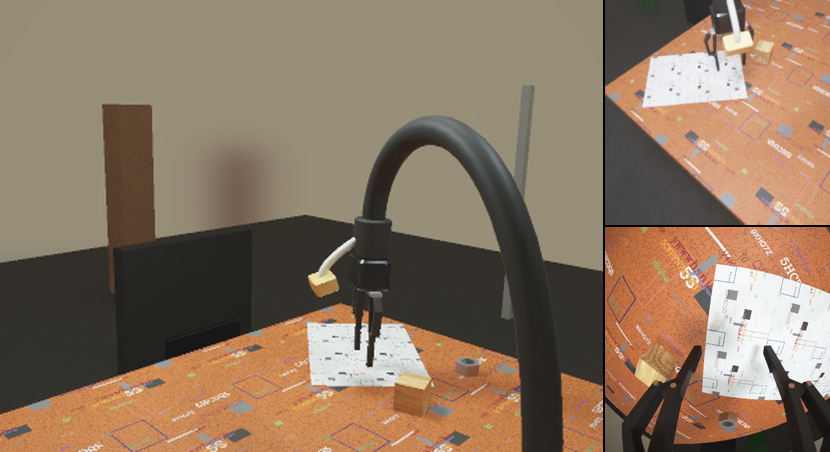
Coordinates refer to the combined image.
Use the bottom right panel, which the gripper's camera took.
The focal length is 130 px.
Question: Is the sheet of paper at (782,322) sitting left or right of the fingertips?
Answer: right

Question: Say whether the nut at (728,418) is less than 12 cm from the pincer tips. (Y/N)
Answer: N

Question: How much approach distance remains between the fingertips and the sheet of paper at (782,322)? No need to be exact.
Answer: 4 cm

